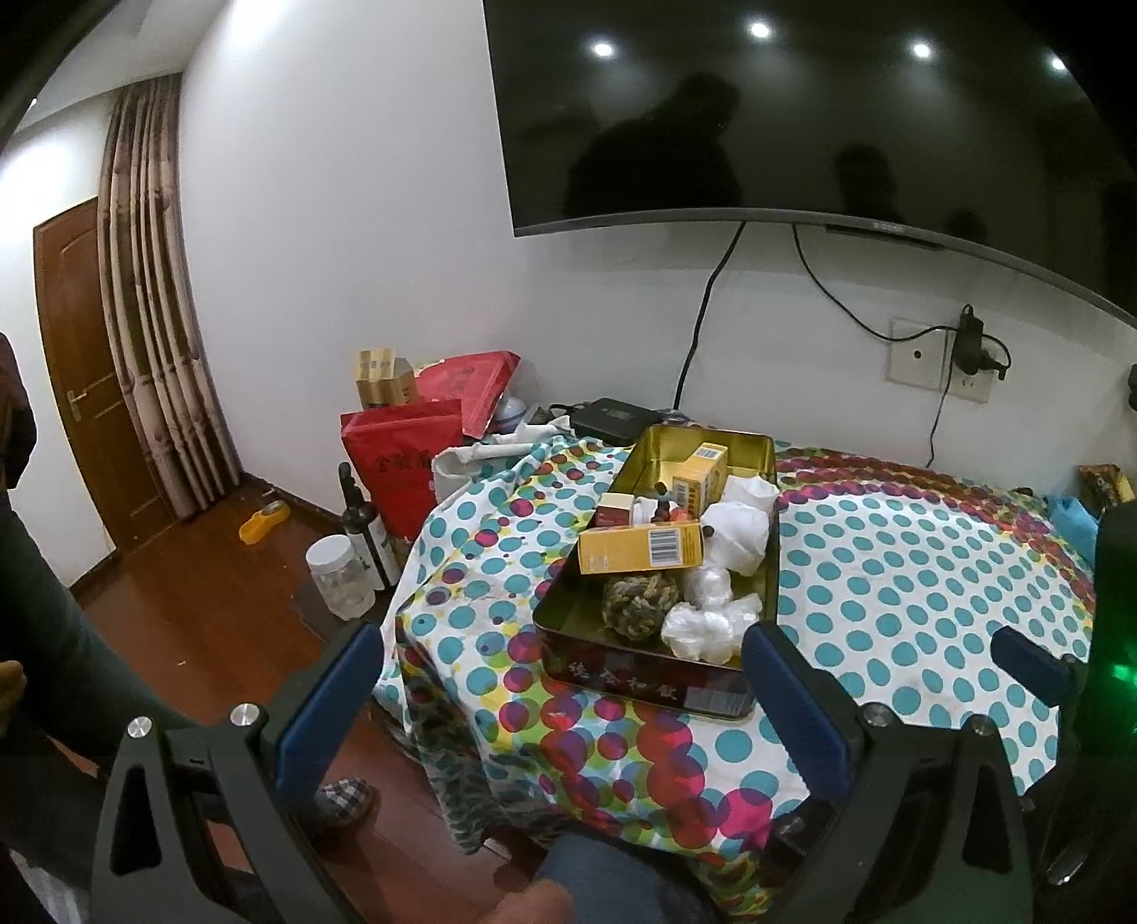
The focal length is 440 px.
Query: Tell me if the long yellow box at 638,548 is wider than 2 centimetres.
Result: Yep.
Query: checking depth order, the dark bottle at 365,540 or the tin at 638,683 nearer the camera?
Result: tin
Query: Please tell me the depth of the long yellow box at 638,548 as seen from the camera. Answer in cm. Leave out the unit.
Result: 29
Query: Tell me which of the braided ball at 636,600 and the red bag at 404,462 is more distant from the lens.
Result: red bag
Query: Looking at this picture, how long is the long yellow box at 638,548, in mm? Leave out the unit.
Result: 86
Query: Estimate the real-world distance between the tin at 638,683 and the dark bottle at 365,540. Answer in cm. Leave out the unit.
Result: 44
